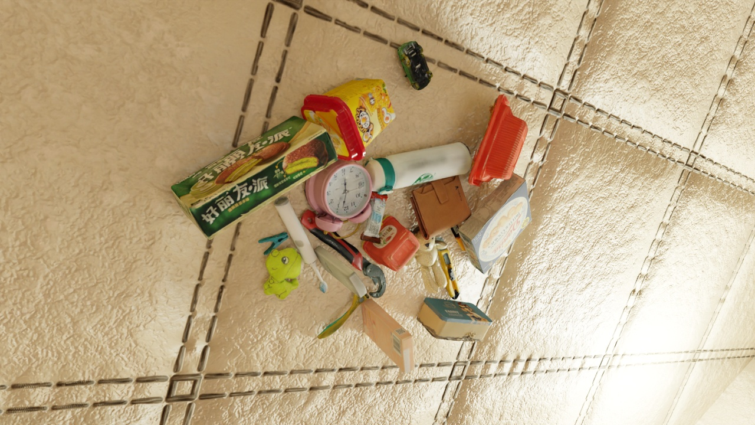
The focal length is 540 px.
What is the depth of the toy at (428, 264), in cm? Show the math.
Edges: (417, 226), (437, 292)
Real size across the line of sight ≈ 14.7 cm
Size in pixels = √((437 − 417)² + (292 − 226)²) = 69 px
Distance = focal length × real size / size in pixels = 540 × 14.7 / 69 = 115.0 cm
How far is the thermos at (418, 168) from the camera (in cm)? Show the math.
Edges: (370, 177), (471, 158)
Real size across the line of sight ≈ 19.9 cm
Size in pixels = √((471 − 370)² + (177 − 158)²) = 103 px
Distance = focal length × real size / size in pixels = 540 × 19.9 / 103 = 104.3 cm
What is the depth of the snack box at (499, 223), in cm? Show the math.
Edges: (527, 187), (467, 254)
Real size across the line of sight ≈ 20.1 cm
Size in pixels = √((527 − 467)² + (254 − 187)²) = 90 px
Distance = focal length × real size / size in pixels = 540 × 20.1 / 90 = 120.6 cm
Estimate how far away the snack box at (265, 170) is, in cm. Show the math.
Edges: (186, 214), (327, 132)
Real size across the line of sight ≈ 25.5 cm
Size in pixels = √((327 − 186)² + (214 − 132)²) = 163 px
Distance = focal length × real size / size in pixels = 540 × 25.5 / 163 = 84.5 cm
